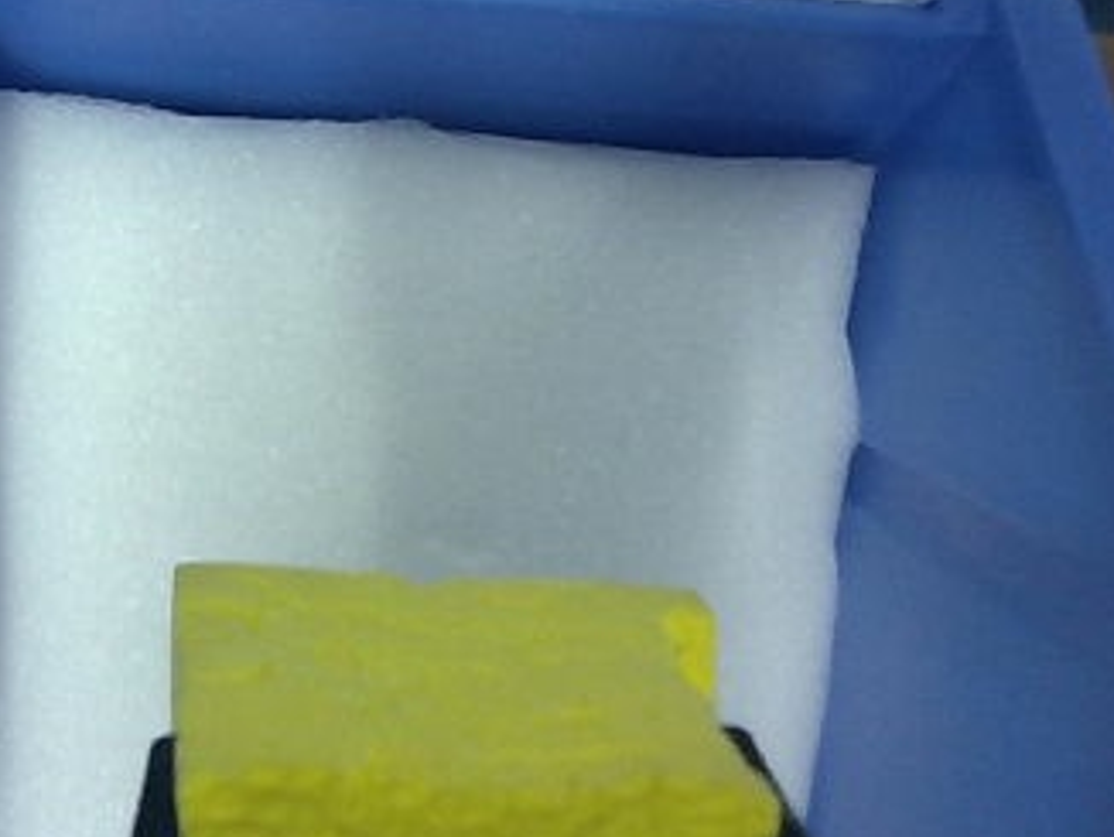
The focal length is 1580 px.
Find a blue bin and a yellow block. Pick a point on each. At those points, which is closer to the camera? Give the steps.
Blue bin: pixel (1054, 544), depth ≈ 21.5 cm
Yellow block: pixel (476, 821), depth ≈ 13.4 cm
Comparison: 13.4 < 21.5
Closer: yellow block
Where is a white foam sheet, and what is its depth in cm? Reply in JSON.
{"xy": [394, 343], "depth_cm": 29.2}
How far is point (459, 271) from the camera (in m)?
0.291
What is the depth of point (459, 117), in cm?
29.4
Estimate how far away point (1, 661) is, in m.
0.294
